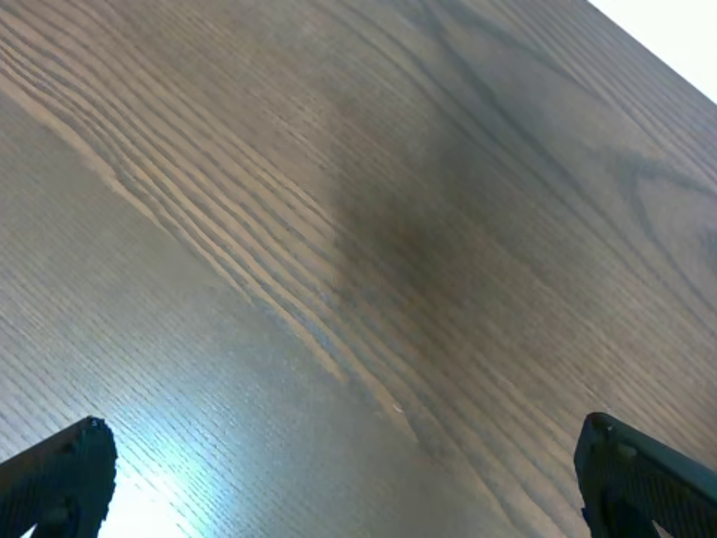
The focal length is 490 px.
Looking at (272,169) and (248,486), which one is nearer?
(248,486)

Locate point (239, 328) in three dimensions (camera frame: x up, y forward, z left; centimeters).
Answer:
(-3.8, 30.7, 7.6)

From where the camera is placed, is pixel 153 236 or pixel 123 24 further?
pixel 123 24

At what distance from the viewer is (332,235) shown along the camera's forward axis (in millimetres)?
328

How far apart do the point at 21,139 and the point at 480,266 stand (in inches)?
12.57

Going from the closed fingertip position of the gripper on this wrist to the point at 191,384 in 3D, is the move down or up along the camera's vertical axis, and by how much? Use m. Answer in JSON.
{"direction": "down", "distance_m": 0.038}

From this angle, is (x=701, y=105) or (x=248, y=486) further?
(x=701, y=105)

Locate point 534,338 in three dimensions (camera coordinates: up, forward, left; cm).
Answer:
(-4.8, 33.7, -11.9)

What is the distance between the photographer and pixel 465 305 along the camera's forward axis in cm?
33.3

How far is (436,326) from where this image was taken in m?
0.33

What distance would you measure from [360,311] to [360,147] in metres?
0.12

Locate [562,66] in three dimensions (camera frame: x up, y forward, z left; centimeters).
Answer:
(15.6, 37.9, -15.7)

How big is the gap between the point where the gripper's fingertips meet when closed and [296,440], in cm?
22.1

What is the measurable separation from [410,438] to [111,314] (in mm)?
205

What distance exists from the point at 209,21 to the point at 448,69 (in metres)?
0.18

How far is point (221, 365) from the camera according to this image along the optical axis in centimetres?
30.2

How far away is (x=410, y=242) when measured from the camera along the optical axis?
335mm

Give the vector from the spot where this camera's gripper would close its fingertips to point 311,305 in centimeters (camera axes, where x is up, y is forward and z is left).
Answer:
(1.0, 22.2, 2.5)

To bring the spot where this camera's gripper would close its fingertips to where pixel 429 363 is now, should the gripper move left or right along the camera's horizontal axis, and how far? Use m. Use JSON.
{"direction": "right", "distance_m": 0.052}

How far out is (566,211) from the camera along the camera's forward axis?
0.36 metres

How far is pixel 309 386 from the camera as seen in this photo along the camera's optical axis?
308 mm

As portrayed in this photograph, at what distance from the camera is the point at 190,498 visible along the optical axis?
285 mm

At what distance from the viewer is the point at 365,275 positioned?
0.33 m

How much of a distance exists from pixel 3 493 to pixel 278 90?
319 millimetres

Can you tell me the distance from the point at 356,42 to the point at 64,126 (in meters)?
0.21

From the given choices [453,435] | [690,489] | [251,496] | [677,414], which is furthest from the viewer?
[677,414]

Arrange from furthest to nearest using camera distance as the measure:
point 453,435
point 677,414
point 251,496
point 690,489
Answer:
point 677,414 > point 453,435 > point 251,496 > point 690,489
